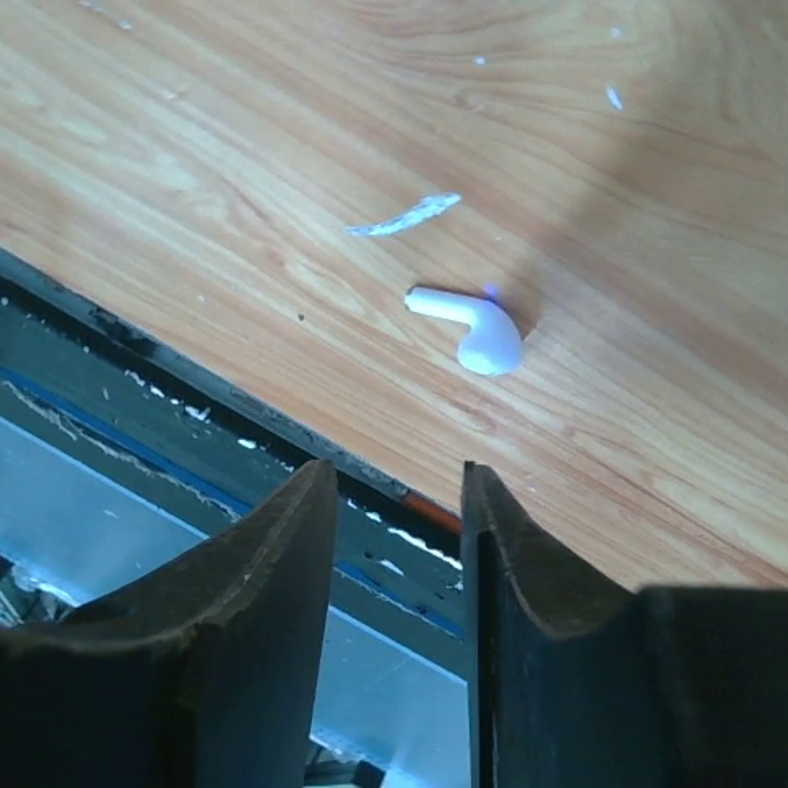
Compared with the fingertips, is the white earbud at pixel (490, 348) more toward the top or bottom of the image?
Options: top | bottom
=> top
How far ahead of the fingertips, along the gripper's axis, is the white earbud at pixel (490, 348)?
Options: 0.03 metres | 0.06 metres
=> 0.03 metres
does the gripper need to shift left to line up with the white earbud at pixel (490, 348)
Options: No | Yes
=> No
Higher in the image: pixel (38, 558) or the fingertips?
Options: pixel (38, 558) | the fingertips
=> the fingertips
